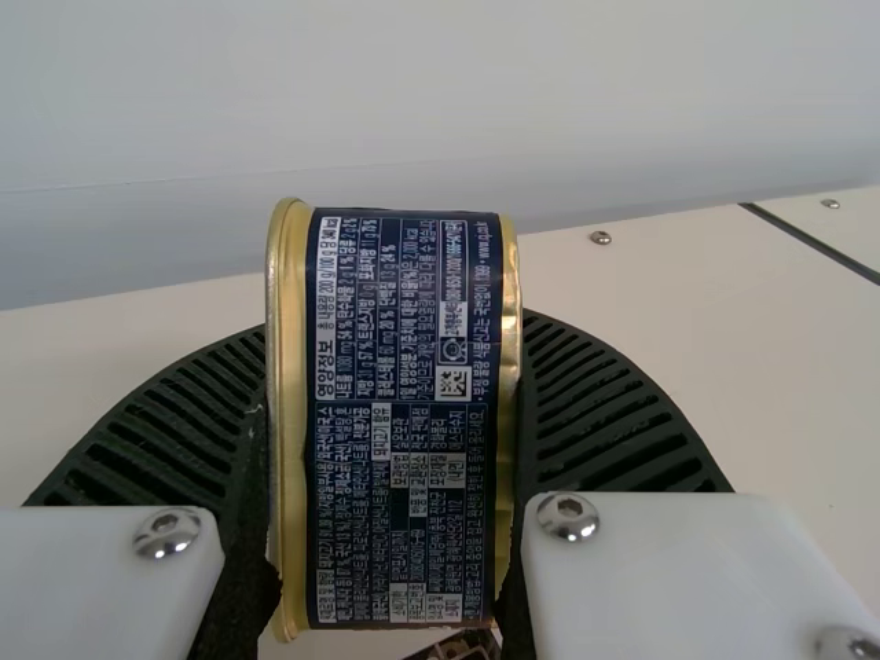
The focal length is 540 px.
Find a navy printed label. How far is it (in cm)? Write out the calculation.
Location: (402, 285)
Edges: (401, 626), (404, 213)
Apparent size = sqrt((404 - 401)^2 + (626 - 213)^2) = 413 px
Actual size: about 8.1 cm
Depth = focal length * actual size / apparent size = 540 * 8.1 / 413 = 10.6 cm
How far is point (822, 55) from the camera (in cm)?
41.8
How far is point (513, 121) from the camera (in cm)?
35.0
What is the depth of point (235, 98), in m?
0.271
